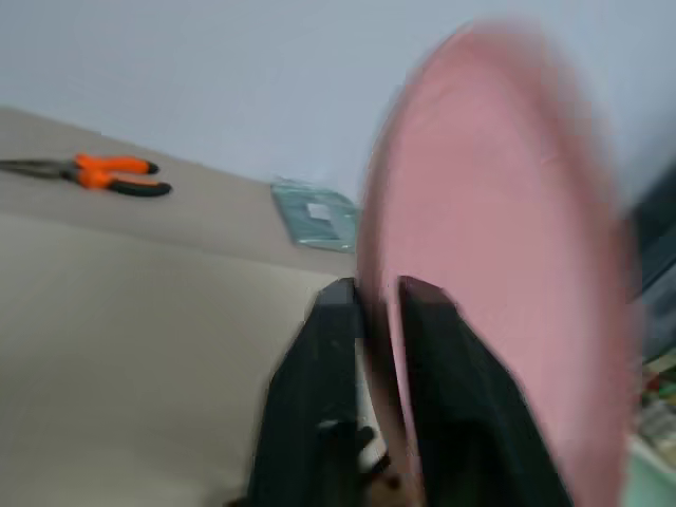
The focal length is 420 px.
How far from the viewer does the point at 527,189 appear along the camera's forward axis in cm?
18.7

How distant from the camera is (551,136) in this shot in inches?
7.65

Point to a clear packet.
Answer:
(317, 214)

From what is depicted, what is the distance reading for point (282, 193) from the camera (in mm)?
632

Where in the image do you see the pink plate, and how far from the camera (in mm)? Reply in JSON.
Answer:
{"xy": [496, 264], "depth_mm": 168}

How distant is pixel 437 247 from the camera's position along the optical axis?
139mm

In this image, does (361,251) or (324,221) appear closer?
(361,251)

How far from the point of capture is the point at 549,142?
194mm

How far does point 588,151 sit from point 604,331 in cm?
9.2

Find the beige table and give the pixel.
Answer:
(127, 306)

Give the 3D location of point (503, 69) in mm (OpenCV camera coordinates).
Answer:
(67, -77, 169)

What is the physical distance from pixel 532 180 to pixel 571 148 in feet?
0.12

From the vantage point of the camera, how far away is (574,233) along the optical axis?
209mm

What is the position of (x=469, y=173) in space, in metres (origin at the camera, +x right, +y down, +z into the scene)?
(0.049, -0.031, 0.157)

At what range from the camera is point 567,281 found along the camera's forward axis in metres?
0.21

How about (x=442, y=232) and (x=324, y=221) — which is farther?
(x=324, y=221)

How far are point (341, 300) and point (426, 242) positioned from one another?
0.06m

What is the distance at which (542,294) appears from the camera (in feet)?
0.64

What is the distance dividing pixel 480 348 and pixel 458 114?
10.7 centimetres

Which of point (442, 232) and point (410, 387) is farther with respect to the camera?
point (442, 232)
